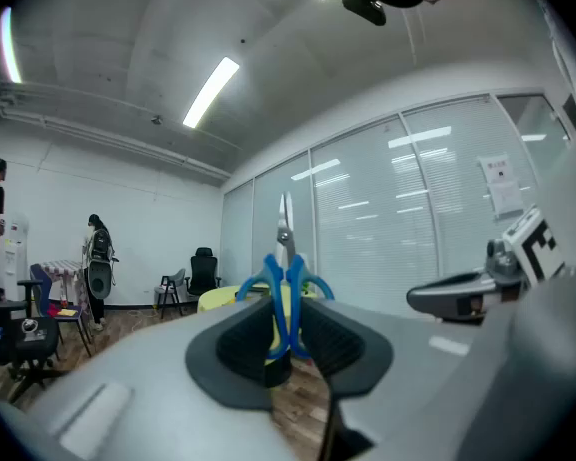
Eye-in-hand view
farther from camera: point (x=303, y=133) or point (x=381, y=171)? Point (x=303, y=133)
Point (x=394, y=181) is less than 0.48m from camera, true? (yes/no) No
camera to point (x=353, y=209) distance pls ~1.3m
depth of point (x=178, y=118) ~2.1m
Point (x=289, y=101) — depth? ~2.1m
